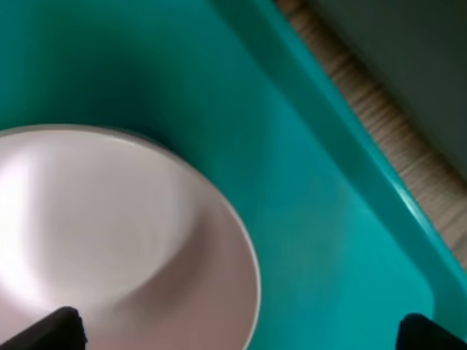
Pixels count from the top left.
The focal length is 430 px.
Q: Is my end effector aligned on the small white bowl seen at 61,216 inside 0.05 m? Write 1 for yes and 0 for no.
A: 0
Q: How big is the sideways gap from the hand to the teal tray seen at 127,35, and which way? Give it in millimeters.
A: It's 42 mm to the left.
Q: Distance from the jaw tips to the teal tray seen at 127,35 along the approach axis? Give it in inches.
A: 3.7 in forward.
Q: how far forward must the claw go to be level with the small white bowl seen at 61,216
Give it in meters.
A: About 0.078 m.
